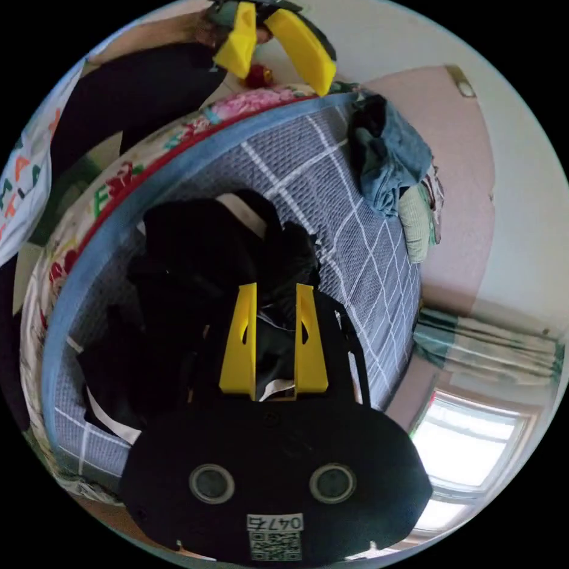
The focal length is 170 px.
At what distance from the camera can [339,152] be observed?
0.33 meters

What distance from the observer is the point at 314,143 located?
10.99 inches

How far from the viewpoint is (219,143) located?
183 mm

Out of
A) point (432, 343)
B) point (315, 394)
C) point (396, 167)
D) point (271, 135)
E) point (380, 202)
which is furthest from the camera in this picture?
point (432, 343)

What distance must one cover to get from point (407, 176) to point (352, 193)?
0.24 m

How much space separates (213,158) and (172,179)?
65mm

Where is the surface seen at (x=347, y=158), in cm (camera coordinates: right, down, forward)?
(16.4, -32.4, 35.0)

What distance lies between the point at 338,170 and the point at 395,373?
1.65 meters

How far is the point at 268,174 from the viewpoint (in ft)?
0.78

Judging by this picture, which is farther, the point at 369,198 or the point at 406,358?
the point at 406,358

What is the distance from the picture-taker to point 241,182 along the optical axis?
216 millimetres

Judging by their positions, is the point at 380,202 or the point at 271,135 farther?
the point at 380,202

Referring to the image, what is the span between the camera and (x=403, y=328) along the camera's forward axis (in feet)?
3.31

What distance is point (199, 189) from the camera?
0.610ft

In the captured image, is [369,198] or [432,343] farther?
[432,343]

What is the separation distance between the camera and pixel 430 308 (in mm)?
1397

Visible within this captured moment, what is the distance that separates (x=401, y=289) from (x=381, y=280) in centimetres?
36.5

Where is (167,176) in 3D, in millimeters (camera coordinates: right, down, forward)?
(-146, -136, 157)

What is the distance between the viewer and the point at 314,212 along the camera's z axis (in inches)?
12.05

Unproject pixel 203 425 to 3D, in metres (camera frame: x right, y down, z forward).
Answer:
(-0.026, 0.046, 0.040)

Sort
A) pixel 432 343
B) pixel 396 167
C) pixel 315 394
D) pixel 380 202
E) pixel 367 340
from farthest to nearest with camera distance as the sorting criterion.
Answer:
1. pixel 432 343
2. pixel 367 340
3. pixel 380 202
4. pixel 396 167
5. pixel 315 394

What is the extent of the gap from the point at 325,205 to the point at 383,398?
1.62 m

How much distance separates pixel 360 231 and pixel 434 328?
150.4cm
